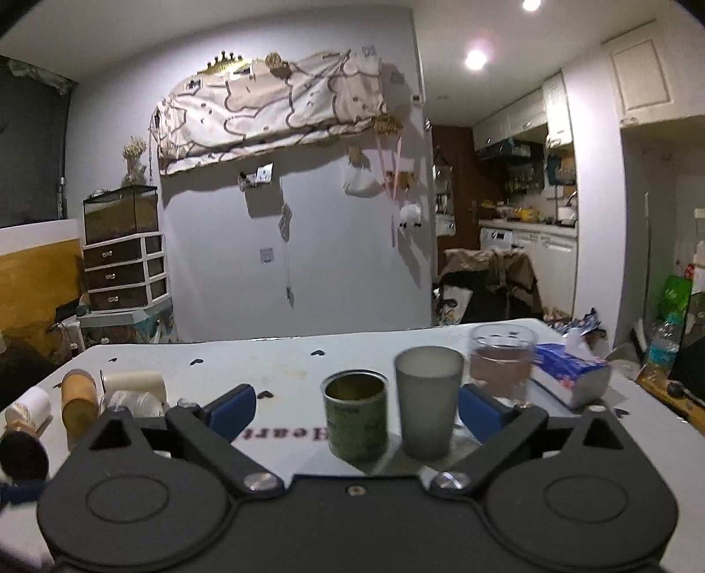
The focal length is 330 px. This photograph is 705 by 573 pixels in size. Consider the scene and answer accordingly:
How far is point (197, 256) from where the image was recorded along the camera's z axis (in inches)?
48.90

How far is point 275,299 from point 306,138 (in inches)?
25.66

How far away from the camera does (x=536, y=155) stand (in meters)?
2.477

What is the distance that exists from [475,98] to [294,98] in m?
1.853

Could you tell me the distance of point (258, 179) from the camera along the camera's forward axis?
114.2cm

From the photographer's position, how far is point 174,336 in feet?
4.205

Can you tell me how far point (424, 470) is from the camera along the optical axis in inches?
12.20

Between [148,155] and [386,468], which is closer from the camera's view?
[386,468]

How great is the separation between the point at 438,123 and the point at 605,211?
2225 millimetres

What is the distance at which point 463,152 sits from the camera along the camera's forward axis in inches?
123.22

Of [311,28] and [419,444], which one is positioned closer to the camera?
[419,444]

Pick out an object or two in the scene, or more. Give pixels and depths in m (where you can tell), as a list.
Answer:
- tissue pack (568,370): 0.364 m
- green can (356,414): 0.316 m
- clear glass (502,357)

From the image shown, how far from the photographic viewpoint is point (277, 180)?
46.38 inches

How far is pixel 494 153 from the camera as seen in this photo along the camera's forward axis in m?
2.713

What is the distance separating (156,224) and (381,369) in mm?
1176

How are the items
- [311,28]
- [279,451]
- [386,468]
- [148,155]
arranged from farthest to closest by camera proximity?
[148,155]
[311,28]
[279,451]
[386,468]

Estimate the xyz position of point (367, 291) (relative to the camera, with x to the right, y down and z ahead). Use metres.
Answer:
(0.032, -0.054, 1.312)

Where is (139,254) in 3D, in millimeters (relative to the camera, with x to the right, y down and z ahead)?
(-823, -191, 1015)
